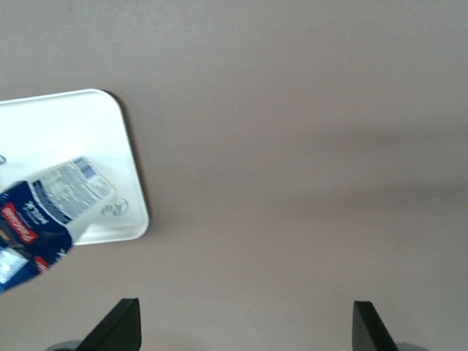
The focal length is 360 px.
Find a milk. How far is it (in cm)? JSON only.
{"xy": [30, 224], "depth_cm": 39.5}
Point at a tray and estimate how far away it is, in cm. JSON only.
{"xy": [77, 130], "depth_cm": 49.6}
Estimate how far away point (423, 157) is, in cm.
49.4
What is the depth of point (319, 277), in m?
0.56
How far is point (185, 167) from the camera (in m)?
0.51
